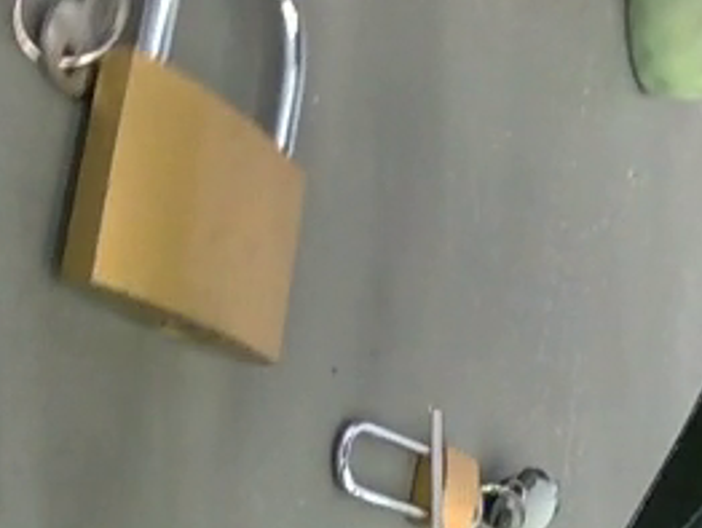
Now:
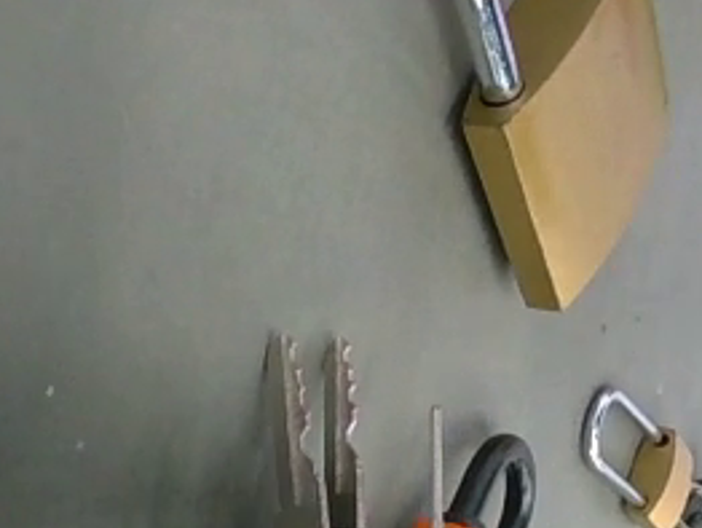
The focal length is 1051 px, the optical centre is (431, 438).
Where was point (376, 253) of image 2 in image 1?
[21, 369]
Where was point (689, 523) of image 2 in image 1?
[494, 523]
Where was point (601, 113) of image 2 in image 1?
[231, 204]
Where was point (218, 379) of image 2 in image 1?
out of view
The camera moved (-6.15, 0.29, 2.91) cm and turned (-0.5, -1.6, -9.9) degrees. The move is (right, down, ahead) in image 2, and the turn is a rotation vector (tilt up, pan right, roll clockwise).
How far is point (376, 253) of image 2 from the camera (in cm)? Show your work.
In image 1: (21, 369)
Lens distortion: small
Corrected for the turn = (21, 369) rotated by (0.5, 1.6, 9.9) degrees = (72, 294)
Shift in x = 72 - 376 = -304 px
Pixels from centre = 72 - 431 = -359 px
Depth = (focal length * move right - pixels from centre * move ahead) / shift = (1051 * (-6.15) - (-359) * 2.91) / (-304) = (-6463.65 - (-1044.69)) / (-304) = -5418.96 / (-304) = 17.8 cm
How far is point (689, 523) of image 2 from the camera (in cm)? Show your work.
In image 1: (494, 523)
Lens distortion: small
Corrected for the turn = (494, 523) rotated by (0.5, 1.6, 9.9) degrees = (509, 526)
Shift in x = 509 - 689 = -180 px
Pixels from centre = 509 - 431 = 78 px
Depth = (focal length * move right - pixels from centre * move ahead) / shift = (1051 * (-6.15) - 78 * 2.91) / (-180) = (-6463.65 - 226.98) / (-180) = -6690.63 / (-180) = 37.2 cm
